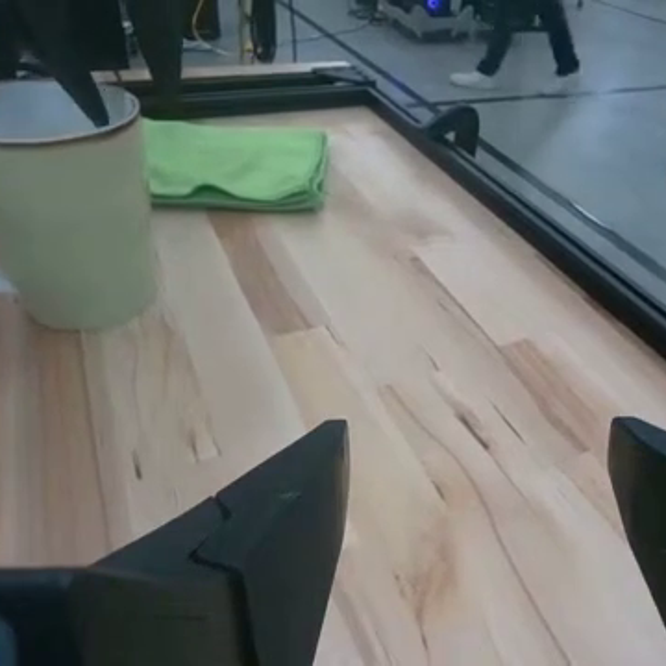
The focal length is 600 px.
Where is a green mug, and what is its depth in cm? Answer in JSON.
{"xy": [47, 169], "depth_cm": 28.4}
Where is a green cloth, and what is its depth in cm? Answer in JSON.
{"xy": [221, 167], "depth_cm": 50.8}
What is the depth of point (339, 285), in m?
0.414
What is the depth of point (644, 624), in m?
0.246
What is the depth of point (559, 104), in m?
3.529
